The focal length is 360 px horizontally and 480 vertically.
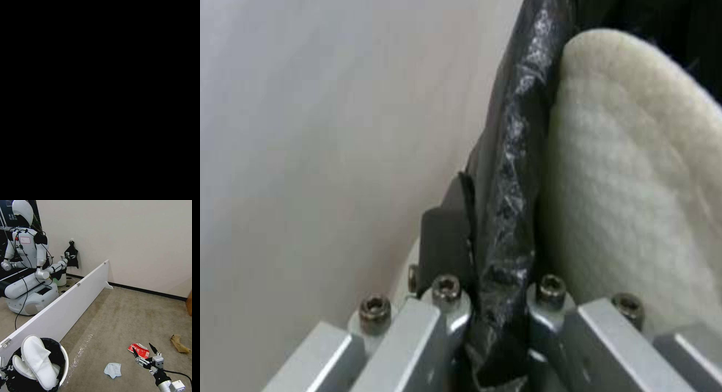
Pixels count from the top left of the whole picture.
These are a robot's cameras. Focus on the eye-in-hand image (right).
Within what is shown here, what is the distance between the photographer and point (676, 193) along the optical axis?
90mm

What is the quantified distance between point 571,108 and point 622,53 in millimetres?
20

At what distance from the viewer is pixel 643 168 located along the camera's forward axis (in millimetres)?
98

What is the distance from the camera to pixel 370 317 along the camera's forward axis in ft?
0.303

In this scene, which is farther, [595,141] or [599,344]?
[595,141]

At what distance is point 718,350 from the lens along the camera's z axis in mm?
79

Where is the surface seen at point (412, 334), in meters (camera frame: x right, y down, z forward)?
(-0.011, 0.023, 0.080)

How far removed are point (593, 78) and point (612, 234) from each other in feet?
0.117

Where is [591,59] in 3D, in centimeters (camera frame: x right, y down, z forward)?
(3.9, -3.1, 11.2)

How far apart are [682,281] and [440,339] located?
0.196ft

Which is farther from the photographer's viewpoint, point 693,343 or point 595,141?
point 595,141

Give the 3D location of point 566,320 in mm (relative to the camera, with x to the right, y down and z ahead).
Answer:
(26, 23, 90)

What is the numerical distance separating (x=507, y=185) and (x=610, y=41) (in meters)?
0.043

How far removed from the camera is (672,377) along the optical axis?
7.2cm

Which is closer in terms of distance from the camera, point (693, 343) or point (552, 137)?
point (693, 343)

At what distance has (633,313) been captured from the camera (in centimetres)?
9.2

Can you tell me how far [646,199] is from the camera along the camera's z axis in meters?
0.097

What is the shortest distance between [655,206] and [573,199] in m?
0.030

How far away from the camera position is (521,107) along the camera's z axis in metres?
0.112

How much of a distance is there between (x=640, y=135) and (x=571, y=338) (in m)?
0.044

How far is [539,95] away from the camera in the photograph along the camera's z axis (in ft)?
0.378
